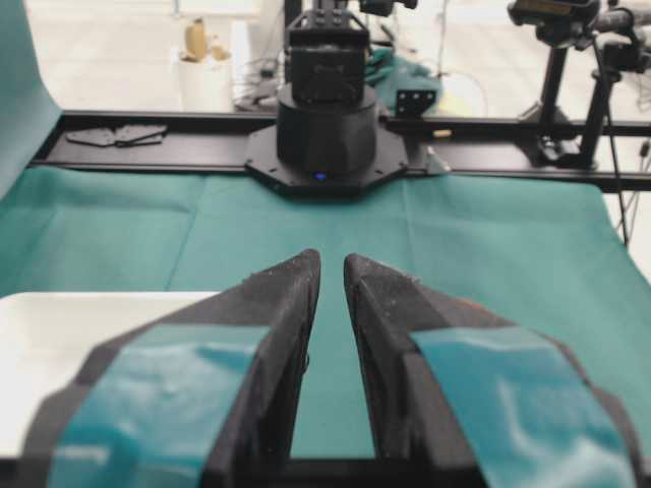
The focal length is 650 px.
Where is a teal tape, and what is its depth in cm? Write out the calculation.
Position in the image: (168, 412)
Endpoints: (98, 380), (217, 434)
Span in the image = √((217 - 98)² + (434 - 380)²) = 131 px
True span ≈ 1.6 cm
Distance from the camera = focal length × true span / span in the image = 650 × 1.6 / 131 = 7.9 cm
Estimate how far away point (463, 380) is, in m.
0.086
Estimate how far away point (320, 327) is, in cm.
58.1
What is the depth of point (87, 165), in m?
0.855
